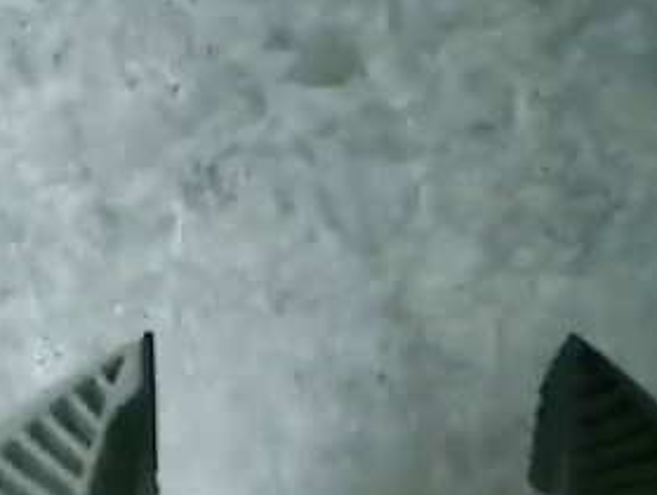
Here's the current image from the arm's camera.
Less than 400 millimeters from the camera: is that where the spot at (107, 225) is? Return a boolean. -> True
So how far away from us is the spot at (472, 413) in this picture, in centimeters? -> 21.2 centimeters.
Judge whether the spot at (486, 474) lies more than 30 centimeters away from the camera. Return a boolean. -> False
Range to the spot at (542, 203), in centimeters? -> 20.0 centimeters.
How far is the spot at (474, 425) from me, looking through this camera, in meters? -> 0.213 meters.
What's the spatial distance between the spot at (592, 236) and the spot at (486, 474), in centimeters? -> 5.2 centimeters.
